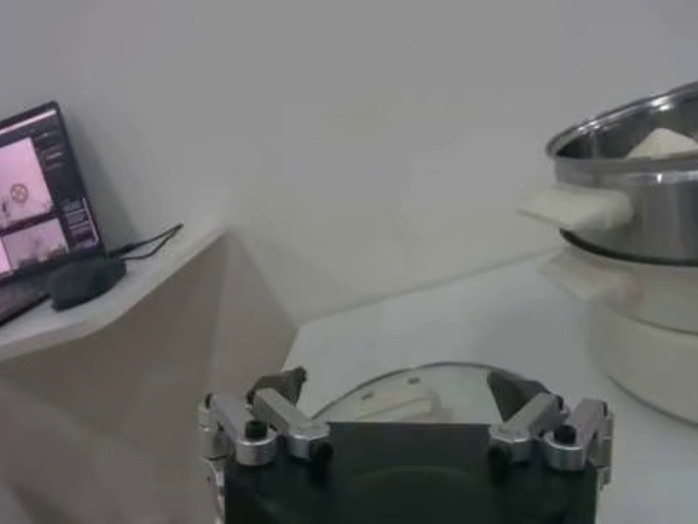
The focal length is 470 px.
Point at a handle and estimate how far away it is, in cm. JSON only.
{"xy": [574, 208], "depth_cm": 33.9}
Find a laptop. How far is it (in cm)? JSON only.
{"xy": [9, 222], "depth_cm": 75.3}
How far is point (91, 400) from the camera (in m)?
0.904
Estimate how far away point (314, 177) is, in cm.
73.7
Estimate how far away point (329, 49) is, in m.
0.675
